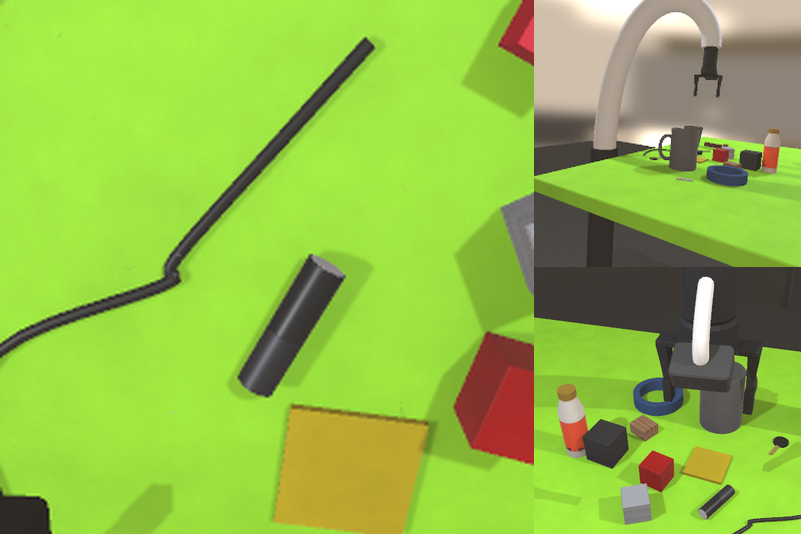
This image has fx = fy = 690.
In this image, the depth of the battery at (290, 325) is roughly 29.8 centimeters.
The tile at (349, 469) appears at a camera distance of 32.9 centimeters.
The distance from the camera to the point at (64, 130) is 30.0 centimeters.
In camera coordinates, the point at (217, 198) has a depth of 30.4 centimeters.
From where the picture was taken, the point at (201, 293) is about 31.5 centimeters away.
